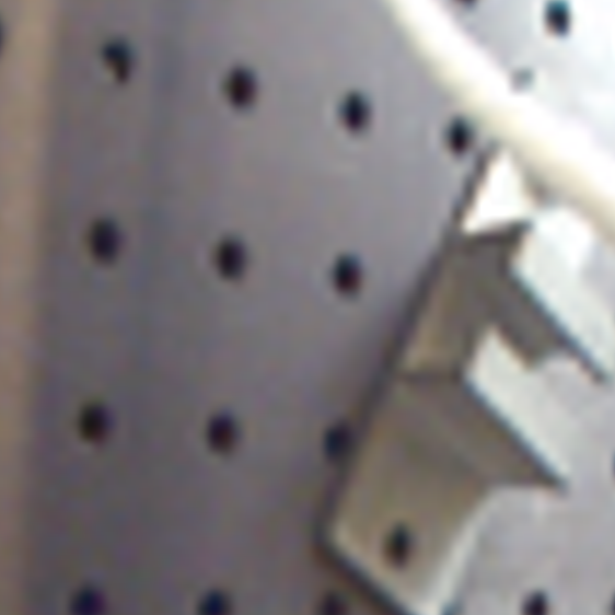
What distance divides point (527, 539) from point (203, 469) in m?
0.075

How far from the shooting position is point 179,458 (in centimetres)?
22.3

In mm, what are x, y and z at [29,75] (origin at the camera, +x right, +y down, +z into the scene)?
(-50, -31, 213)

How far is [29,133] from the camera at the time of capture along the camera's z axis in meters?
0.213

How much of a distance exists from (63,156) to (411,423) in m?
0.078

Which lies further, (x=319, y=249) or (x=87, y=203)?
(x=319, y=249)

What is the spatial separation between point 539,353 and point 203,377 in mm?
69

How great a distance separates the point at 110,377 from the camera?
0.713 ft

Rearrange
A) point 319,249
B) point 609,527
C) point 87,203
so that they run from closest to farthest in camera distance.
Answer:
point 87,203 → point 319,249 → point 609,527

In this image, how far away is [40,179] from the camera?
0.213 meters

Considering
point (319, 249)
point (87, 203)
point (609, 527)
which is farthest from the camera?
point (609, 527)

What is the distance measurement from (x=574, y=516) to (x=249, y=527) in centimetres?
7.7

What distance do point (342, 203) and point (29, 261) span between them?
0.063 metres

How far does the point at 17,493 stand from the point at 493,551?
0.101 meters

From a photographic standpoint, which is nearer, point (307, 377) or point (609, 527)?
point (307, 377)

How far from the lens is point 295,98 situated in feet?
0.774

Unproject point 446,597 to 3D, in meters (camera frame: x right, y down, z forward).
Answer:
(0.028, 0.044, 0.243)

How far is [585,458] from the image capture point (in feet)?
0.867

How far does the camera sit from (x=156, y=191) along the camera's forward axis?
8.76 inches

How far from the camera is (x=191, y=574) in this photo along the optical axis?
0.223m

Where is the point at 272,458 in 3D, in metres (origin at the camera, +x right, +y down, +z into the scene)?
(-0.007, 0.021, 0.231)

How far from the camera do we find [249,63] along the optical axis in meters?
0.232

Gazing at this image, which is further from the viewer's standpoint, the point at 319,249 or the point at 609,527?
the point at 609,527
